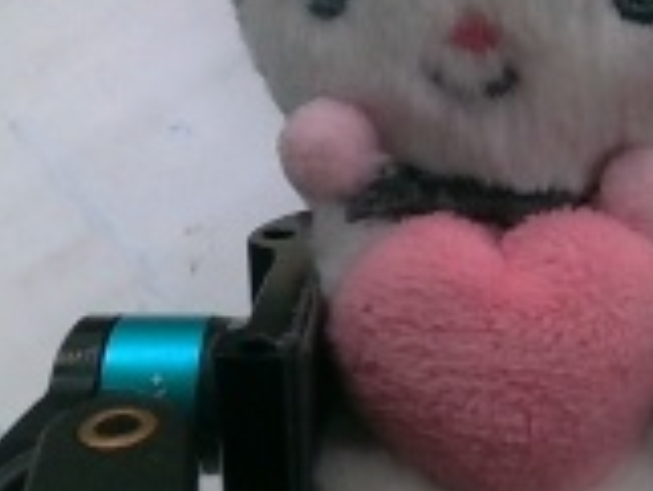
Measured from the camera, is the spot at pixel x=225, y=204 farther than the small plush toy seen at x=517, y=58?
Yes
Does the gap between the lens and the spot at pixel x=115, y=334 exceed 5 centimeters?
Yes
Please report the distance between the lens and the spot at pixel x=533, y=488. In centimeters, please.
It's 7.6 centimeters away.
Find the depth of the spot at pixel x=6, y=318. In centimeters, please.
Depth: 24.7 centimeters.
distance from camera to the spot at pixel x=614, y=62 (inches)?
The camera is 2.3 inches from the spot at pixel x=614, y=62.
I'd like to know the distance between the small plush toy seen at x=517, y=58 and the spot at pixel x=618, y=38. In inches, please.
That's roughly 0.3 inches.
